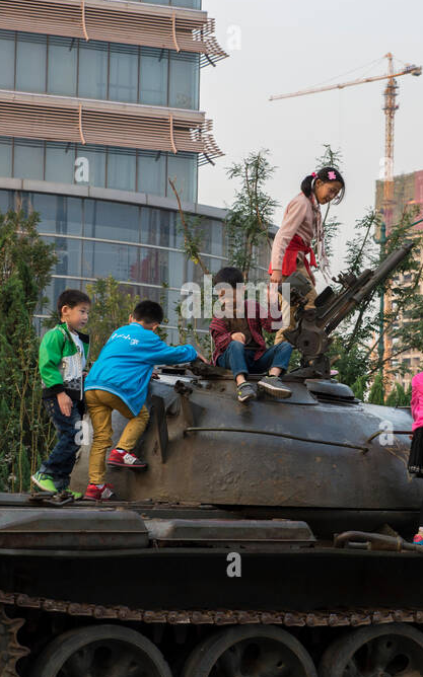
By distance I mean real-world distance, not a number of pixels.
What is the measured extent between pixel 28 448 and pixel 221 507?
15.6 m

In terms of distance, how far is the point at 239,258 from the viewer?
27.9 metres

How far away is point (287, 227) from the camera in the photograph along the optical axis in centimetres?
1212

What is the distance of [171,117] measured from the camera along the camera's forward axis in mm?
53577

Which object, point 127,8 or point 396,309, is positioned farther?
point 127,8

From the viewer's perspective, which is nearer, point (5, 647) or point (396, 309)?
point (5, 647)

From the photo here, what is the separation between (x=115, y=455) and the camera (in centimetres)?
1180

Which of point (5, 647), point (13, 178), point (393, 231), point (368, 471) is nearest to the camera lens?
point (5, 647)

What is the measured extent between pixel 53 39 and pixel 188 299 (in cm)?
2421

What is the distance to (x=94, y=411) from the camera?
1178 centimetres

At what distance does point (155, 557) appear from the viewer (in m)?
10.7

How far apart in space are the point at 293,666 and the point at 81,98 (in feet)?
140

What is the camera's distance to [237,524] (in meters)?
10.7

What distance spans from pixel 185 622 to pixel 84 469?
104 inches

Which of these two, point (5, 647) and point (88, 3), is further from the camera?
point (88, 3)

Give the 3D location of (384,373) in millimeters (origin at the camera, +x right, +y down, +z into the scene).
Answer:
(3364, 679, 31248)

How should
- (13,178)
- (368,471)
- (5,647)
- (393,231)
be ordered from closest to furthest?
1. (5,647)
2. (368,471)
3. (393,231)
4. (13,178)

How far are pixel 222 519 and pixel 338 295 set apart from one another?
2370 millimetres

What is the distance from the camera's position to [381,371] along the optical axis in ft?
96.9

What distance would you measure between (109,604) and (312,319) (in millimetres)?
3088

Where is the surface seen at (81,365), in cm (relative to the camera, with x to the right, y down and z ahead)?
(-95, 20, 1182)

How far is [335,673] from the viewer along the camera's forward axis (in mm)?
11184

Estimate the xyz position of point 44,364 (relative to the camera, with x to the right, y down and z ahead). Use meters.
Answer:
(-1.20, 0.19, 11.63)
